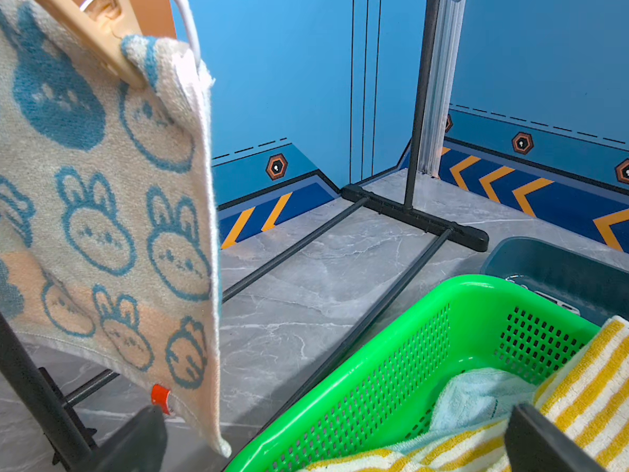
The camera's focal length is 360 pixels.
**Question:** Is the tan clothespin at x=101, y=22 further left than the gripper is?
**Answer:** yes

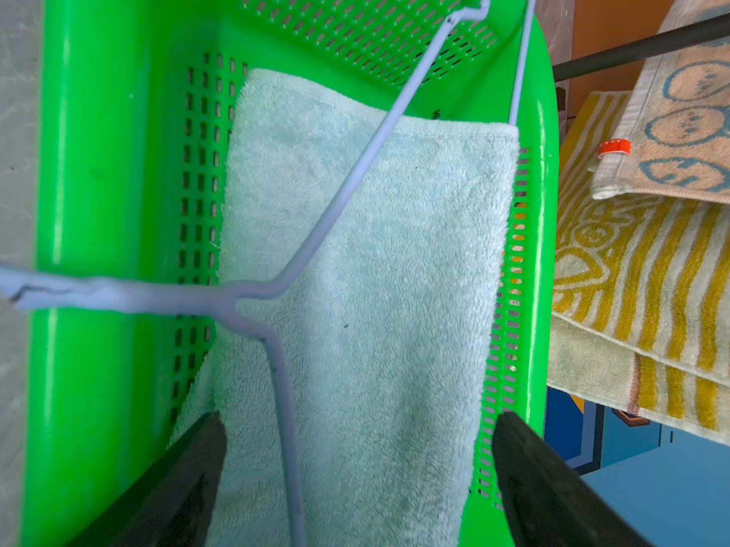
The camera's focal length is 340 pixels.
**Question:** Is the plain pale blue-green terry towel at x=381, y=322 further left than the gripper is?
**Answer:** no

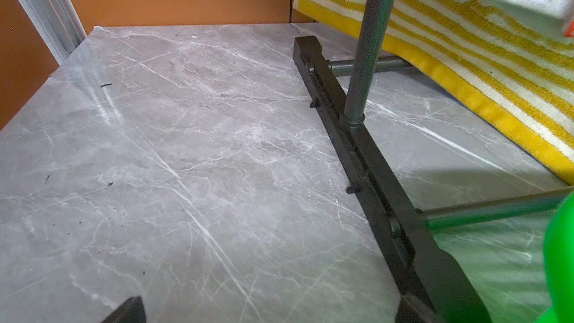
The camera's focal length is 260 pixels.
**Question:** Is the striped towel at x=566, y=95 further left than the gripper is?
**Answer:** no

